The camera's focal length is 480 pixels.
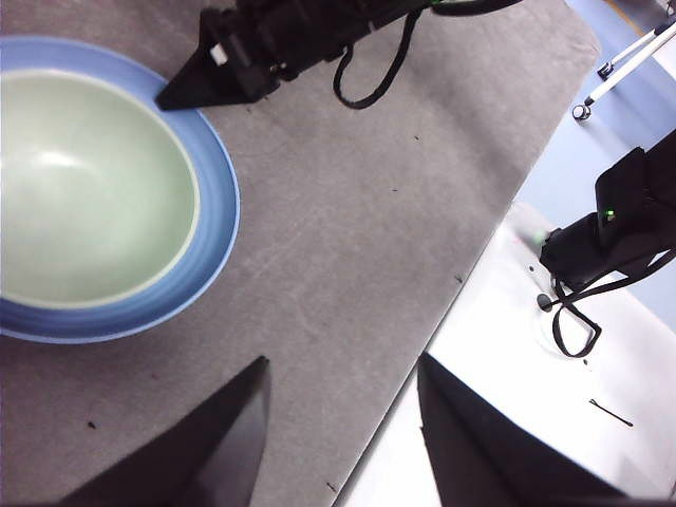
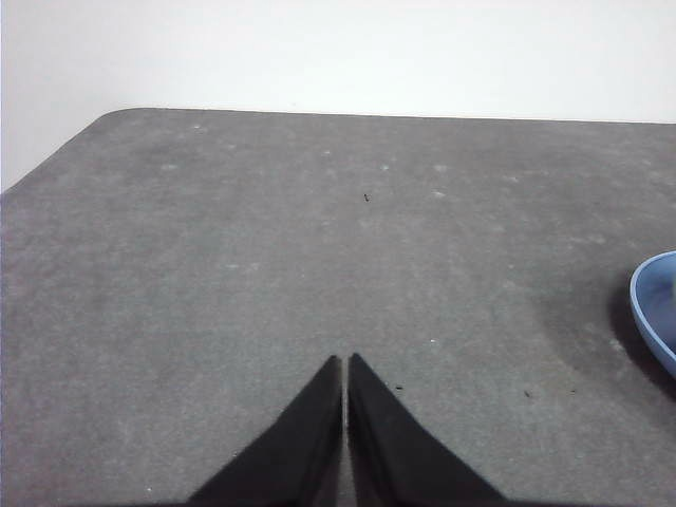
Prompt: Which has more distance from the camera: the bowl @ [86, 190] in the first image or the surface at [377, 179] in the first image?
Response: The surface at [377, 179] in the first image.

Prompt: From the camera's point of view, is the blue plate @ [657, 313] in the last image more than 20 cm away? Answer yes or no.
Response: Yes.

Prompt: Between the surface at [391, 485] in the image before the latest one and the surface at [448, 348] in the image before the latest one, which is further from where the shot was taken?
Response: The surface at [448, 348] in the image before the latest one.

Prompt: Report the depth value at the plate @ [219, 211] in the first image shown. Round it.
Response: 33 cm.

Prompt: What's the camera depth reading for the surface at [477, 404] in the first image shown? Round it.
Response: 9 cm.

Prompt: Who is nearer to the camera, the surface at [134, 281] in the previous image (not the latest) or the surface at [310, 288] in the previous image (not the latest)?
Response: The surface at [134, 281] in the previous image (not the latest).

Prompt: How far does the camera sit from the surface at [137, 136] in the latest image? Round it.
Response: 59 cm.

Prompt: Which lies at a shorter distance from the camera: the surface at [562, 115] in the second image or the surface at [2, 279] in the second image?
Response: The surface at [2, 279] in the second image.

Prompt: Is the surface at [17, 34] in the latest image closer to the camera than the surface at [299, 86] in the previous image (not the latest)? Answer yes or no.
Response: No.

